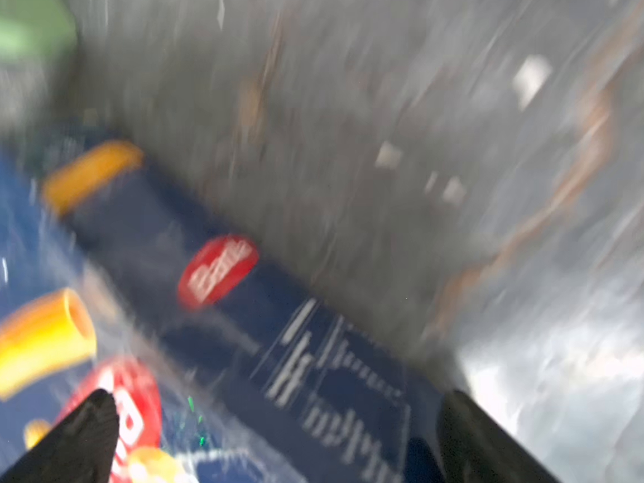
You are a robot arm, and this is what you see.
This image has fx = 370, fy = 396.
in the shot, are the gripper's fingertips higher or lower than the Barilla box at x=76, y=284 The gripper's fingertips are lower in the shot.
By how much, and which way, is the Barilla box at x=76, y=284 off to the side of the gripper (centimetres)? From here, 6.1 centimetres left.
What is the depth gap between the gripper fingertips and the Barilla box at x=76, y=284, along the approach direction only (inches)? Approximately 1.2 inches.
